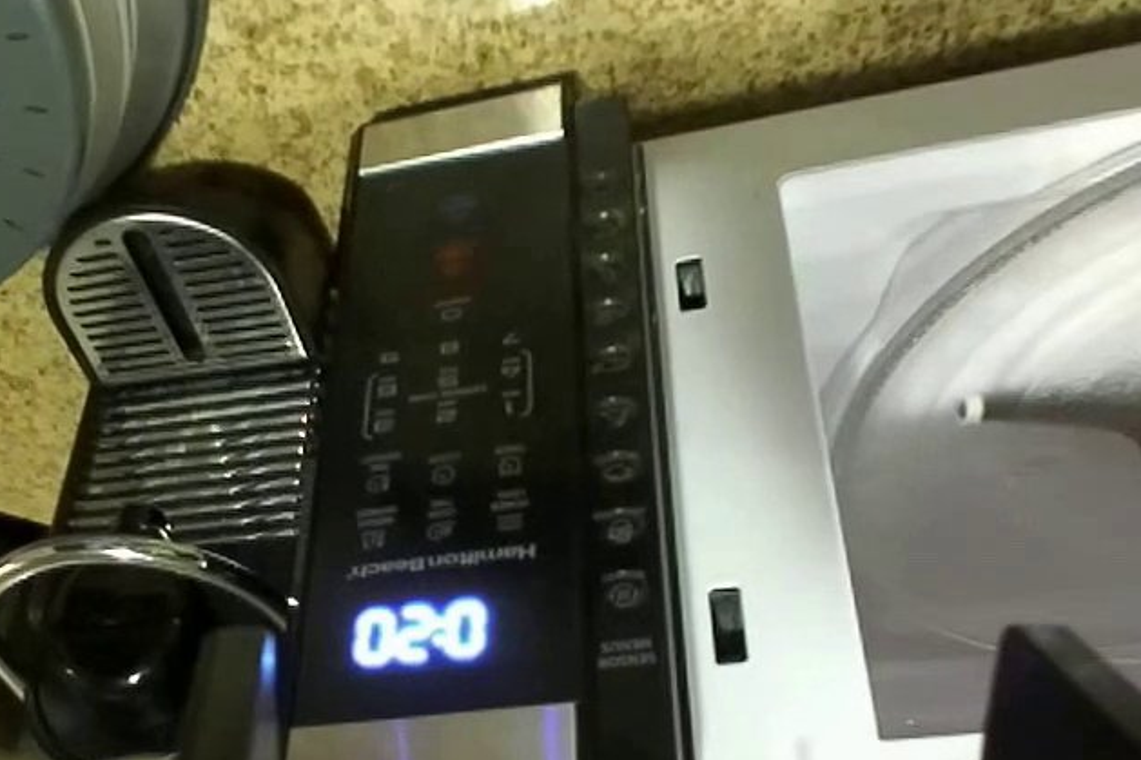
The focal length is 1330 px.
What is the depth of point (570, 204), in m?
0.42
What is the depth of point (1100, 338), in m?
0.49
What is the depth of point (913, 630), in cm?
62.4
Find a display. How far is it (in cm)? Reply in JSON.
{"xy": [414, 635], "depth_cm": 33.5}
